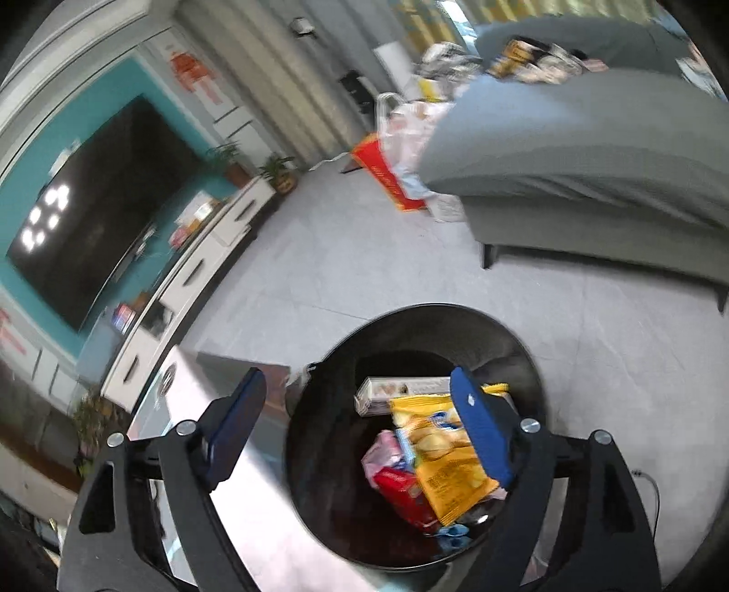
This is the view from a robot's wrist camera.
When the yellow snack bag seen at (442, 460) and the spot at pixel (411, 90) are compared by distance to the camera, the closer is the yellow snack bag seen at (442, 460).
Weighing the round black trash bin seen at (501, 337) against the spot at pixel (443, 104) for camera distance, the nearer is the round black trash bin seen at (501, 337).
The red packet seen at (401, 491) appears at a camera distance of 19.4 cm.
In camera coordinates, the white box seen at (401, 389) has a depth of 26.3 cm.
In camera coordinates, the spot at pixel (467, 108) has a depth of 55.1 cm.
